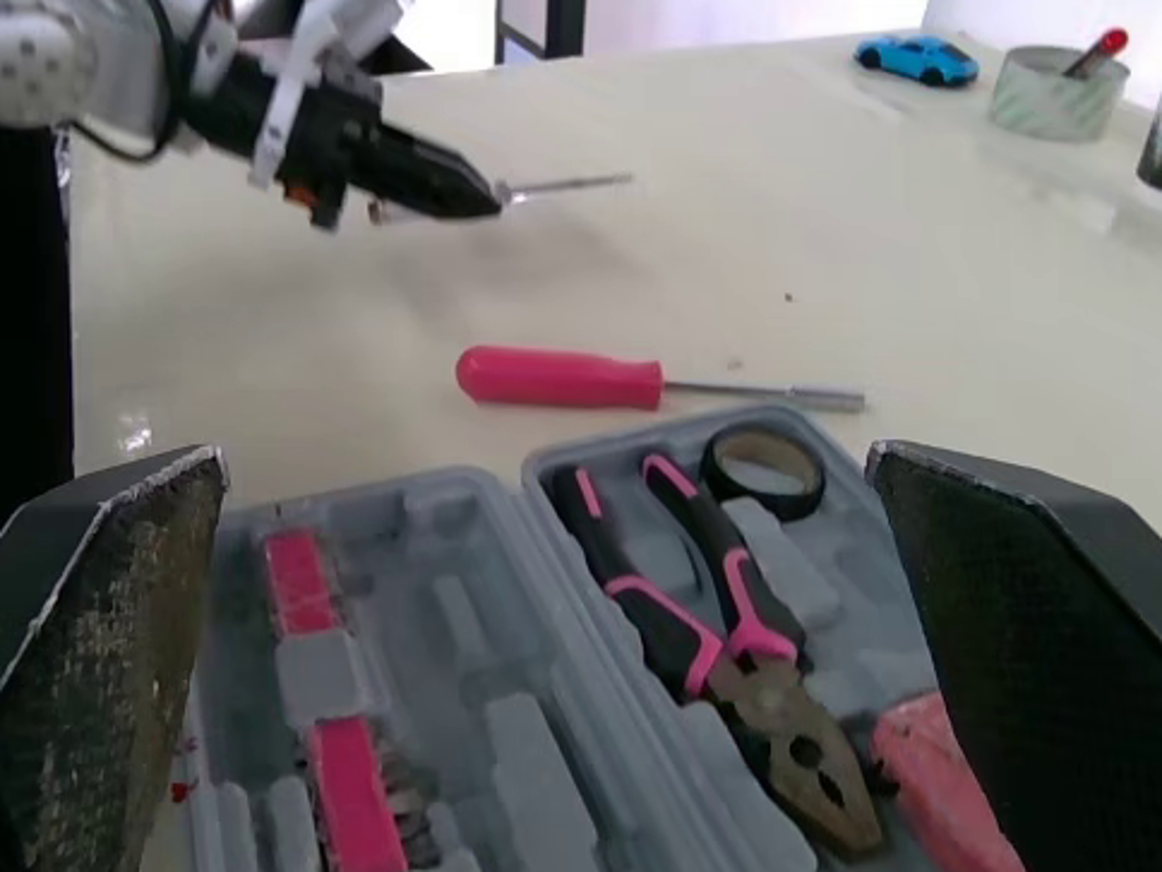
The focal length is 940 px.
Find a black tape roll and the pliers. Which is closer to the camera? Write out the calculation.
Black tape roll: pixel (759, 443), depth ≈ 34.2 cm
Pliers: pixel (798, 753), depth ≈ 25.1 cm
Depths: 25.1 < 34.2
Closer: pliers
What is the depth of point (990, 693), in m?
0.079
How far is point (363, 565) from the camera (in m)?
0.312
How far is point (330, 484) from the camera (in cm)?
35.8
